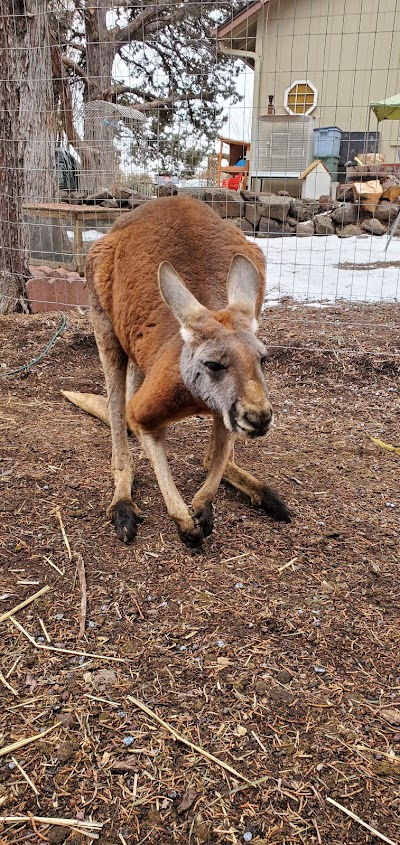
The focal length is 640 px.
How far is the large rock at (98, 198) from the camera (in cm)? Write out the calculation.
Edge pixels: (86, 203), (112, 193)
Real size ≈ 32.6 cm
Apparent size = √((112 − 86)² + (203 − 193)²) = 28 px
Depth = focal length × real size ÷ apparent size = 640 × 32.6 ÷ 28 = 745.1 cm
